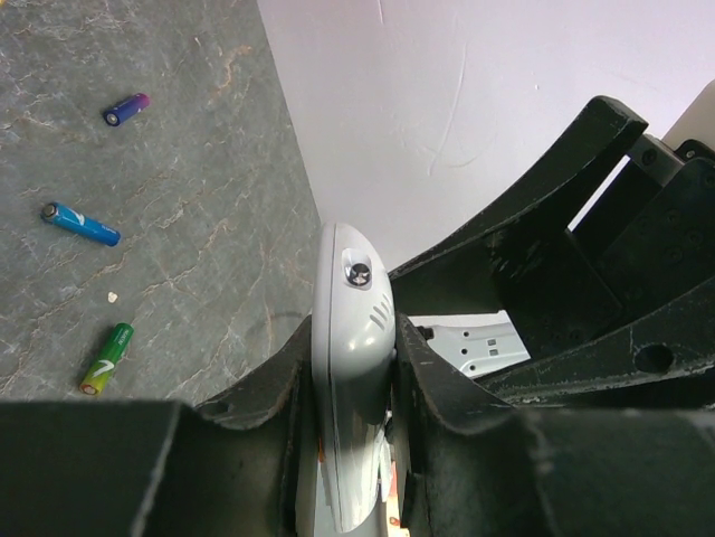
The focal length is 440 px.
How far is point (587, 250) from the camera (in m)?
0.168
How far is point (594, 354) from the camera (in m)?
0.126
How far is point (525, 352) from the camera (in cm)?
44.0
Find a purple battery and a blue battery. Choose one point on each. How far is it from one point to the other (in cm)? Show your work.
Purple battery: at (130, 106), depth ≈ 29.3 cm
Blue battery: at (56, 213), depth ≈ 22.2 cm
Offset in the image plane ≈ 8.1 cm
Depth offset = 29.3 − 22.2 = 7.1 cm
Total distance = √(offset in the image plane² + depth offset²) = √(8.1² + 7.1²) = 10.8 cm
